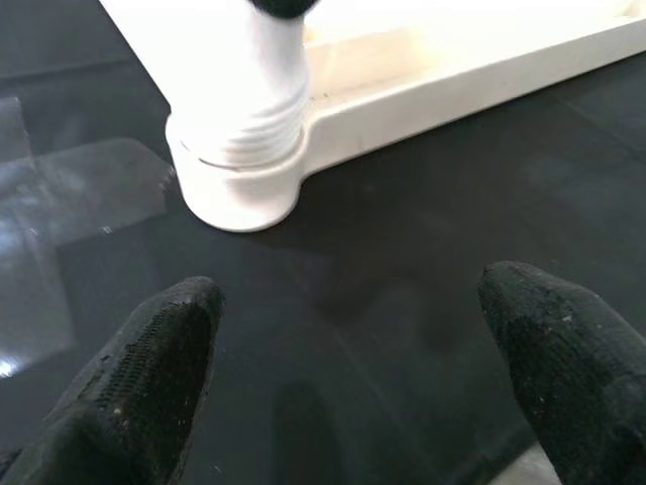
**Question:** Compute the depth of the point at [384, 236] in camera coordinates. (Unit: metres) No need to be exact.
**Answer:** 0.20 m

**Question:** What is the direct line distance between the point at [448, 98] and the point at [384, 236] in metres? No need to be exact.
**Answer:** 0.10 m

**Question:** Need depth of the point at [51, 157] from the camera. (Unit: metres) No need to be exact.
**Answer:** 0.20 m

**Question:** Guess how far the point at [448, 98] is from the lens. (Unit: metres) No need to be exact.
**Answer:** 0.24 m

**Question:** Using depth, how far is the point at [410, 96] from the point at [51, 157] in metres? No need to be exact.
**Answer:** 0.18 m

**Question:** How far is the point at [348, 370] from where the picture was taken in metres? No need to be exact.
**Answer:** 0.16 m

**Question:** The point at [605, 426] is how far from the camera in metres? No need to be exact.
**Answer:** 0.06 m

